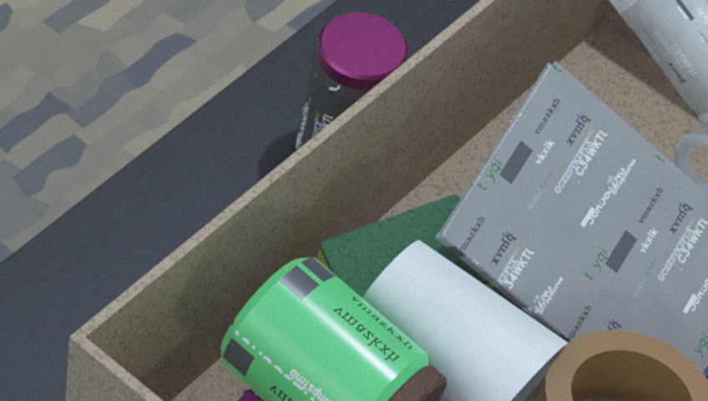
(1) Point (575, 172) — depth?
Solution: Close to 1.36 m.
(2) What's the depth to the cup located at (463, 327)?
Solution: It's roughly 1.27 m from the lens.
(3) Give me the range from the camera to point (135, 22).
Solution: 2.53 m.
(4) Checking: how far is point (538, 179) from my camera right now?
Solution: 1.35 m.
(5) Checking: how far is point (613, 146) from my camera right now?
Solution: Maybe 1.38 m.
